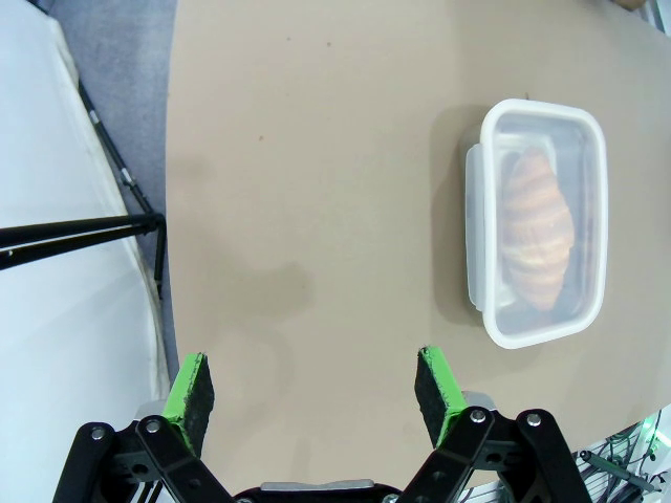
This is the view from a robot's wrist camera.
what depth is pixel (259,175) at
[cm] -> 28.6 centimeters
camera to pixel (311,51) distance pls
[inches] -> 10.8 inches
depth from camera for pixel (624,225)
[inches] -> 13.6 inches
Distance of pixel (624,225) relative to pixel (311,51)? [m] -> 0.379 meters
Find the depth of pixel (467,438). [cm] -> 8.6 centimeters
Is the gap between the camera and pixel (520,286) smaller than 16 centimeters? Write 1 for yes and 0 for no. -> 0
